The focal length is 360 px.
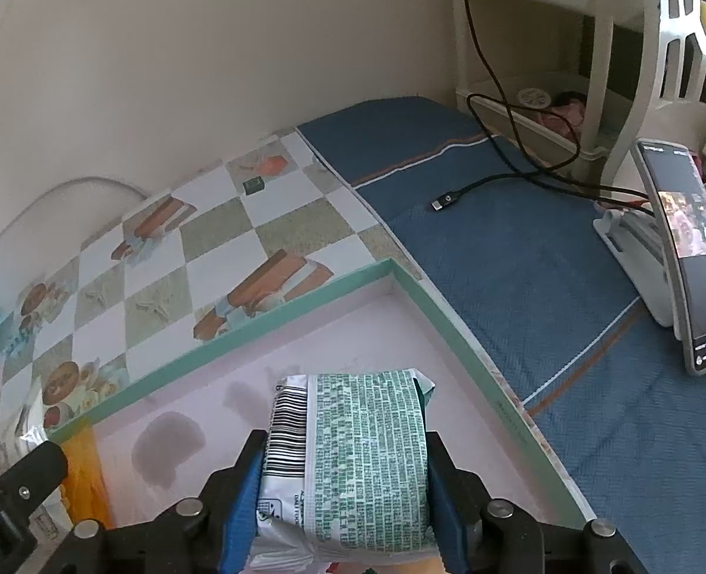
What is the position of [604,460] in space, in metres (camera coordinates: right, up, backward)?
(0.141, -0.088, -0.146)

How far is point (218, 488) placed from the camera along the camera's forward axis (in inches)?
3.00

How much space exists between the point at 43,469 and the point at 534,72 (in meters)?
0.741

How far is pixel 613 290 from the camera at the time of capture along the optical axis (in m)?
0.213

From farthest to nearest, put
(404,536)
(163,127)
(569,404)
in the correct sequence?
(163,127), (569,404), (404,536)

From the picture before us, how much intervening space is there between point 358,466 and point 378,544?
0.94 inches

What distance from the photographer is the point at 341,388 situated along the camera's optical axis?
4.56 inches

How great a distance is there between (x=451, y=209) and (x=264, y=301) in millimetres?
162

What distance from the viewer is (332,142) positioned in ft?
1.231

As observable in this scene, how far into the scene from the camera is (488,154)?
330mm

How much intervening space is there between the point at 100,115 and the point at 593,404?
50.0cm

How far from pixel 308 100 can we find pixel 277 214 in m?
0.204

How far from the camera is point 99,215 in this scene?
0.359 metres

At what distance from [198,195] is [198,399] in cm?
23.3

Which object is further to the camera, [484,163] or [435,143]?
[435,143]

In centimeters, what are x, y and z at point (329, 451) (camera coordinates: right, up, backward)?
(-0.7, -4.8, -9.8)

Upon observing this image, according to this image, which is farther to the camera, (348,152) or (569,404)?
(348,152)

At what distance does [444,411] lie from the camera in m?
0.178

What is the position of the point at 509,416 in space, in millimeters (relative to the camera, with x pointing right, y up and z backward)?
(75, -59, -151)

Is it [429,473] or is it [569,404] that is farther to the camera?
[569,404]

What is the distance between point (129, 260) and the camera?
12.20 inches

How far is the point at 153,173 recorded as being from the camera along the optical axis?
1.216 feet

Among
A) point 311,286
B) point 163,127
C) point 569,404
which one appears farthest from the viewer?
point 163,127
